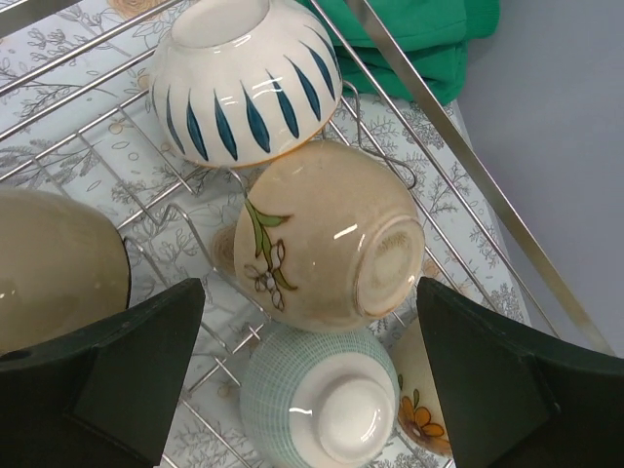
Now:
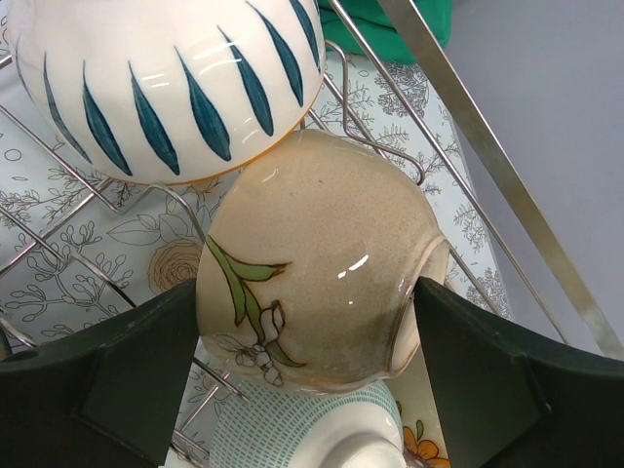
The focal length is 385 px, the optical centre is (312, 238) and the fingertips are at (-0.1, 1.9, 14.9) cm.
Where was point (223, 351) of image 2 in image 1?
[248, 279]
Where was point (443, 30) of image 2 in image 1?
[453, 80]
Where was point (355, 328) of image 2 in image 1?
[329, 264]
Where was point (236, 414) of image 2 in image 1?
[263, 353]
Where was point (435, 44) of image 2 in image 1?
[420, 85]
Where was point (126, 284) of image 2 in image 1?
[194, 253]
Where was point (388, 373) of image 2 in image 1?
[359, 311]
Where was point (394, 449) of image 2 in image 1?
[382, 390]
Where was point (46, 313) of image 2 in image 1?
[140, 265]
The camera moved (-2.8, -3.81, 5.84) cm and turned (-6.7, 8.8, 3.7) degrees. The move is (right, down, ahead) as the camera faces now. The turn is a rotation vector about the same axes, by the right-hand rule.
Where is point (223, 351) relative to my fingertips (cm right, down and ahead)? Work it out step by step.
Match in image 1: (248, 279)
Lens distortion: small
Without the rotation = (248, 279) rotated by (6.7, -8.8, -3.7) degrees = (187, 241)
Shift in y = 241 - 351 = -110 px
Pixels from centre = 241 - 238 = 3 px
Depth = (focal length * move down - pixels from centre * move ahead) / shift = (385 * (-3.81) - 3 * 5.84) / (-110) = (-1466.85 - 17.52) / (-110) = -1484.37 / (-110) = 13.5 cm
Right of the camera = (x - centre x) * depth / focal length = (223 - 312) * 13.5 / 385 = -3.1 cm
Down from the camera = (y - centre y) * depth / focal length = (351 - 238) * 13.5 / 385 = 4.0 cm
From the fingertips = (right, down, depth) - fingertips = (-3.1, 4.0, 13.5) - (-0.1, 1.9, 14.9) = (-3.0, 2.1, -1.4) cm
Between the fingers? maybe
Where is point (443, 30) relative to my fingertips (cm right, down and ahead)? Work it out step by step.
Match in image 1: (453, 80)
Lens distortion: small
Without the rotation = (453, 80) rotated by (6.7, -8.8, -3.7) degrees = (383, 25)
Shift in x = 383 - 443 = -60 px
Pixels from centre = 383 - 312 = 71 px
Depth = (focal length * move right - pixels from centre * move ahead) / shift = (385 * (-2.8) - 71 * 5.84) / (-60) = (-1078 - 414.64) / (-60) = -1492.64 / (-60) = 24.9 cm
Right of the camera: about 8.6 cm
Down from the camera: about -13.6 cm
From the fingertips = (right, down, depth) - fingertips = (8.6, -13.6, 24.9) - (-0.1, 1.9, 14.9) = (8.7, -15.5, 10.0) cm
Between the fingers? no
